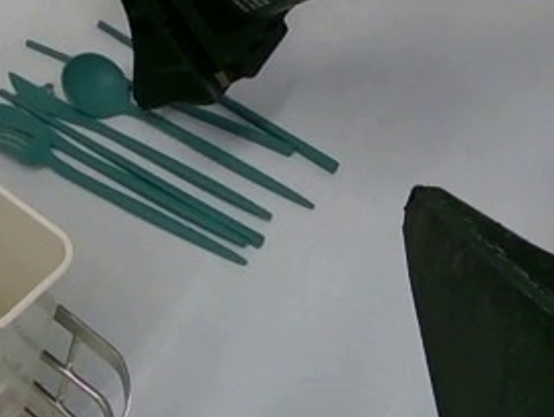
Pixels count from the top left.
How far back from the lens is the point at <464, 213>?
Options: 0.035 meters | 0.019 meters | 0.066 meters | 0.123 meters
0.123 meters
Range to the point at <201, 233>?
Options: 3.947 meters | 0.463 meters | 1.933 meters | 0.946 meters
0.463 meters
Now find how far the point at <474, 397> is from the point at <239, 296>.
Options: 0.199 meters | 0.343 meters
0.343 meters
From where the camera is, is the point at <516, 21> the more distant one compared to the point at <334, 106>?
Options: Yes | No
Yes
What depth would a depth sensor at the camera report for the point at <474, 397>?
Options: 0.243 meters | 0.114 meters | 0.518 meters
0.114 meters
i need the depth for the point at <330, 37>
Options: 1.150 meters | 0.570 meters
0.570 meters
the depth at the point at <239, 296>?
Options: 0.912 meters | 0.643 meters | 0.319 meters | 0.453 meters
0.453 meters
